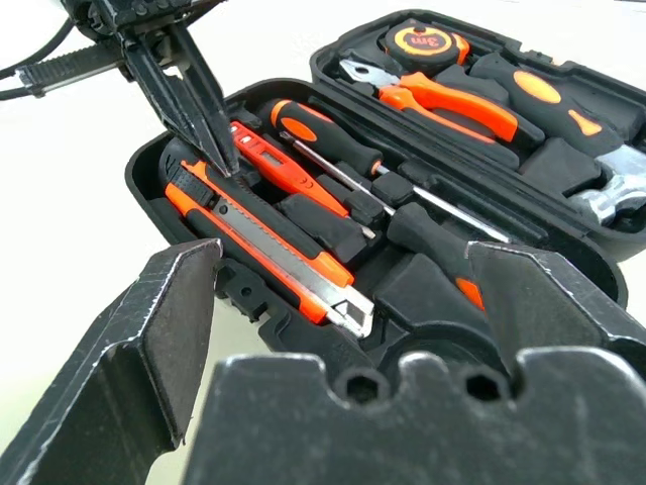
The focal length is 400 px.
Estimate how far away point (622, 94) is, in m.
0.27
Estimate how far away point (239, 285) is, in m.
0.18
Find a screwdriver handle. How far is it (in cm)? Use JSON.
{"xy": [552, 110], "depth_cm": 25.7}
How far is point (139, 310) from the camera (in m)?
0.06
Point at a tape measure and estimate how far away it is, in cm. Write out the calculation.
Pixel: (422, 47)
Edge pixels: (385, 35), (463, 62)
Span in the image = √((463 - 385)² + (62 - 35)²) = 83 px
Real span ≈ 6.5 cm
Depth = focal length × real span / span in the image = 400 × 6.5 / 83 = 31.3 cm
